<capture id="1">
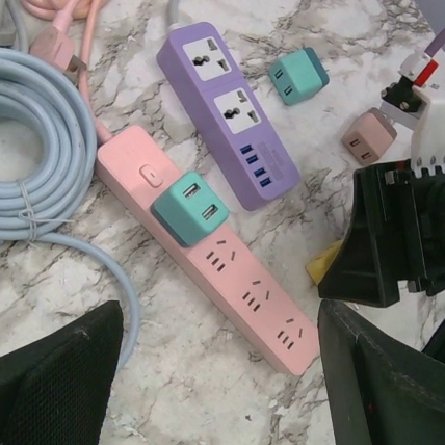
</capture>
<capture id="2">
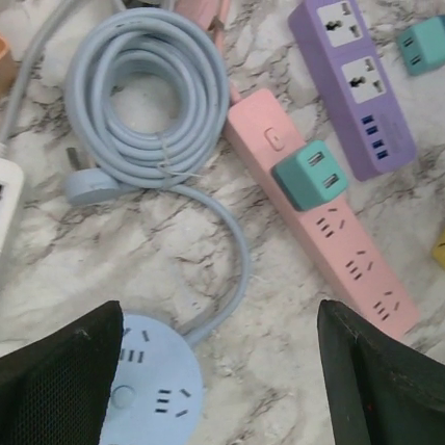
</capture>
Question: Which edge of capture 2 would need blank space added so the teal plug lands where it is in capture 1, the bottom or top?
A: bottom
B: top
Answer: A

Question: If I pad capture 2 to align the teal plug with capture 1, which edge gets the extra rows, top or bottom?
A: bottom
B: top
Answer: A

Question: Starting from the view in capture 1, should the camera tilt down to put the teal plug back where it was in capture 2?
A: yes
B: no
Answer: B

